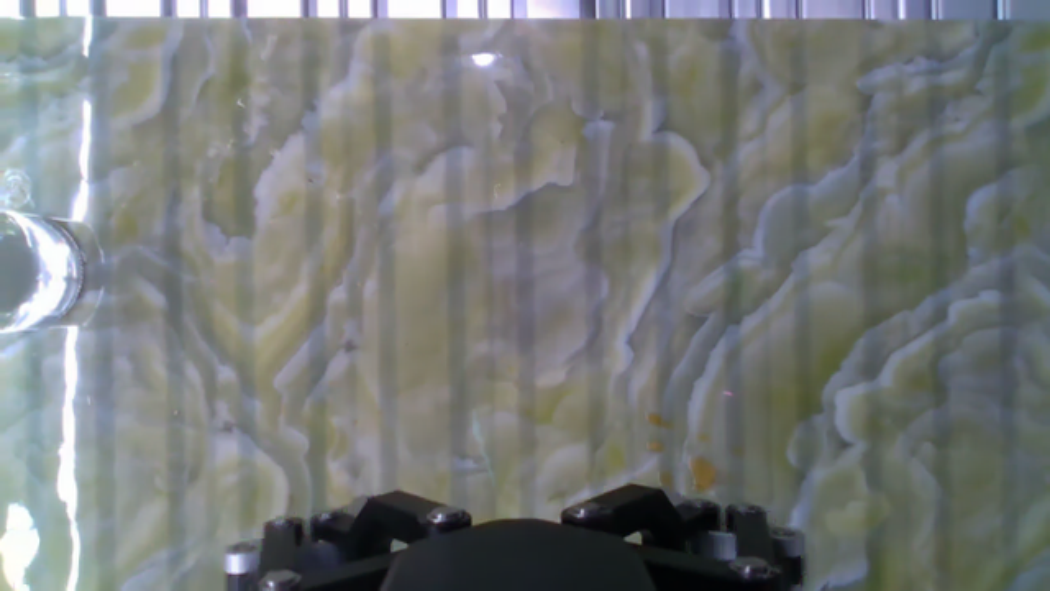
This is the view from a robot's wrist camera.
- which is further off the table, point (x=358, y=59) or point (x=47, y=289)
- Point (x=47, y=289) is higher.
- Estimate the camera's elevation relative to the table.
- The camera is at 16.7 inches.
